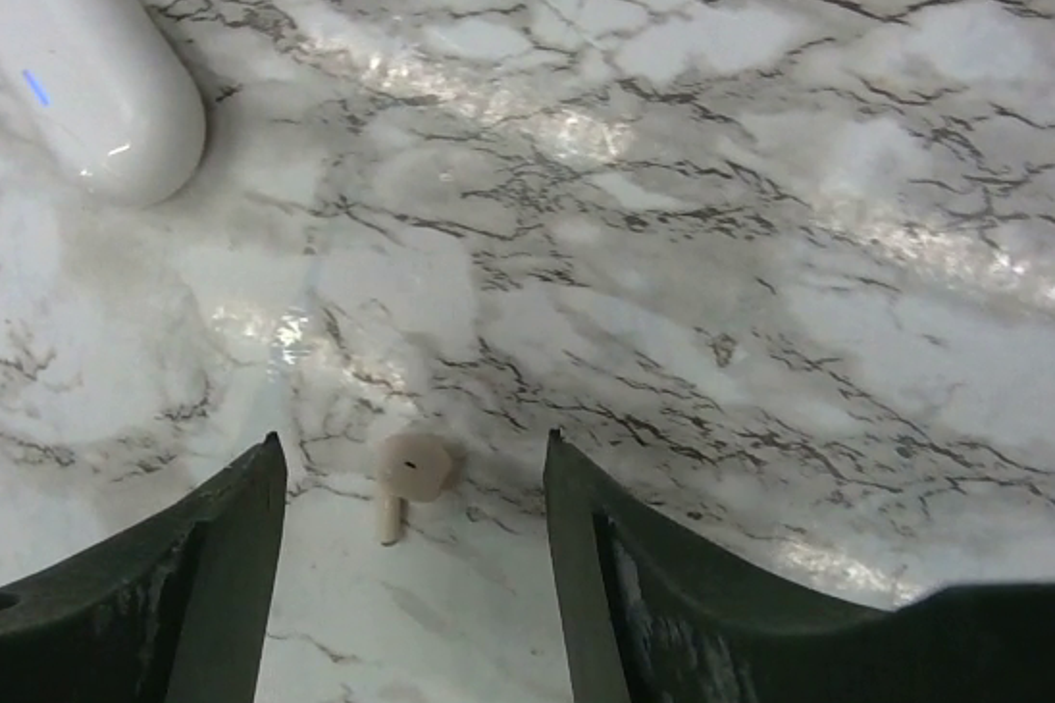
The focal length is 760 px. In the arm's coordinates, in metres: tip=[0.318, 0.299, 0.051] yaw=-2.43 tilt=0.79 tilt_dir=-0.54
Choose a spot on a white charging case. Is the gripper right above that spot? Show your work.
White charging case: pixel (68, 31)
Where the gripper would land: (464, 424)
Offset right in the picture ≈ -0.084 m
Offset up in the picture ≈ 0.092 m
Picture right, in the arm's axes = (cos(yaw), sin(yaw)) = (cos(-2.43), sin(-2.43)) = (-0.757, -0.653)
Picture up, in the arm's axes = (-sin(yaw), cos(yaw)) = (0.653, -0.757)
Move = offset right * picture right + offset up * picture up = -0.084 * (-0.757, -0.653) + 0.092 * (0.653, -0.757) = (0.124, -0.015) m
Target = tip + move = (0.318, 0.299) + (0.124, -0.015) = (0.442, 0.284) m
Length of the move = sqrt(0.124^2 + (-0.015)^2) = 0.125 m
Lined up (within 0.02 m)? 0.125 >= 0.02, so no
